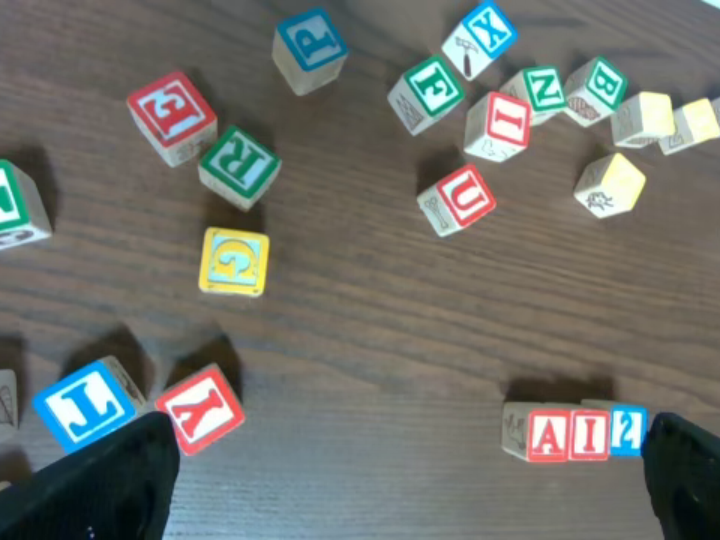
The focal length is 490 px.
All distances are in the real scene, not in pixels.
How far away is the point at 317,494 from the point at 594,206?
10.29 inches

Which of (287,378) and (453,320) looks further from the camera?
(453,320)

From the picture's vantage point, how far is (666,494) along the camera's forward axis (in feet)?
0.26

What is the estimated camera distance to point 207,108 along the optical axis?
0.25m

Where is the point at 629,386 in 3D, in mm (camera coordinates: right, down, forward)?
(194, 84, 333)

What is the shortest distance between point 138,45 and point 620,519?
422 mm

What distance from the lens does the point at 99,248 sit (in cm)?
25.7

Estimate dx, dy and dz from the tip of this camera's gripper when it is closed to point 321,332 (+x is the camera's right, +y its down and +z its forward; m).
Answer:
(-0.029, 0.002, 0.186)

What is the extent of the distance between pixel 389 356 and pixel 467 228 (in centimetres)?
9.6

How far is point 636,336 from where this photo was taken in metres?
0.34

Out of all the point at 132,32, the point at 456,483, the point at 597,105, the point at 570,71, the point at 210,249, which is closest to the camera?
the point at 210,249

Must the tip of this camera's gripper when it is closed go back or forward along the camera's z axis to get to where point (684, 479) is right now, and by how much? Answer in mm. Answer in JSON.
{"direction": "back", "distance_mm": 20}

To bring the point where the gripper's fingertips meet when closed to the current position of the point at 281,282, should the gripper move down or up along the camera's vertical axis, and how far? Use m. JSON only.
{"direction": "up", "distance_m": 0.027}

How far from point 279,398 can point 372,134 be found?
0.541ft

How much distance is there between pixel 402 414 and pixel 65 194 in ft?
0.70

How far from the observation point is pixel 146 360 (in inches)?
10.12

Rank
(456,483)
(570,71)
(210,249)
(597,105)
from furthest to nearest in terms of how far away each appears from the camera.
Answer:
(570,71)
(597,105)
(456,483)
(210,249)

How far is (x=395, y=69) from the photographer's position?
31.0cm

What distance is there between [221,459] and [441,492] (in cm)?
13.0

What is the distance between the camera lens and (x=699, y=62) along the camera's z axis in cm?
38.6

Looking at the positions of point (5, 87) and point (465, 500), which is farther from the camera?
point (465, 500)

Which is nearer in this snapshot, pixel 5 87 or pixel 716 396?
pixel 5 87

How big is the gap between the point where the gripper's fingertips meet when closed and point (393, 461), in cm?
20.6

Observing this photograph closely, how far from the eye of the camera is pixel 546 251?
326mm

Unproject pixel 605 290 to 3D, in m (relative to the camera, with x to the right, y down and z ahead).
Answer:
(0.177, 0.015, 0.336)

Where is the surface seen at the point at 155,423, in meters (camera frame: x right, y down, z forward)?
(-0.038, 0.028, 0.094)

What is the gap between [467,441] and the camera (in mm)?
297
